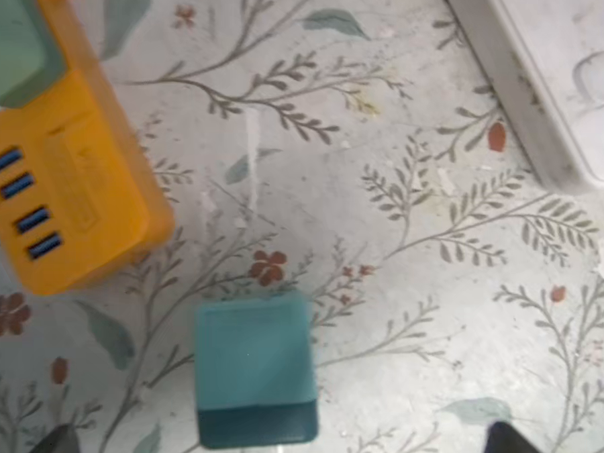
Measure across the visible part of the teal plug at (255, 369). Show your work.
True size ≈ 4.0 cm
Endpoints: (195, 374), (314, 365)
Size in pixels = √((314 - 195)² + (374 - 365)²) = 119 px
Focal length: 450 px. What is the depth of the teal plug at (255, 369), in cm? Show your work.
Distance from the camera = focal length × true size / size in pixels = 450 × 4.0 / 119 = 15.1 cm
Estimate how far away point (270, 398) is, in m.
0.15
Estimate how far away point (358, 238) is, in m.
0.18
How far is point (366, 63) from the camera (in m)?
0.18
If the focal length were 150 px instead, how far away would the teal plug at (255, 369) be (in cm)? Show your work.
Distance from the camera = focal length × true size / size in pixels = 150 × 4.0 / 119 = 5.0 cm
